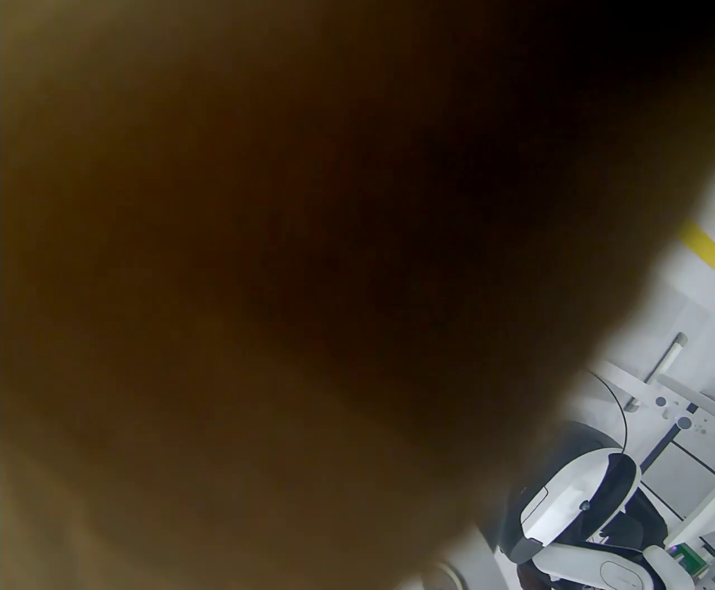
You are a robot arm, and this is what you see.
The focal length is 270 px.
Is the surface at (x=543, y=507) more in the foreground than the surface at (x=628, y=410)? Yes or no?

yes

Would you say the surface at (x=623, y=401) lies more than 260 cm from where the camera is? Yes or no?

no

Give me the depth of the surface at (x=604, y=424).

130.6 cm

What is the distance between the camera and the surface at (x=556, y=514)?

102.4 cm

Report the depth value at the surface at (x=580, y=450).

107.4 cm

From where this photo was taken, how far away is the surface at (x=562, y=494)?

101.4 cm

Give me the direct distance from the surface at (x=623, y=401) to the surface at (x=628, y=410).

8.7 cm

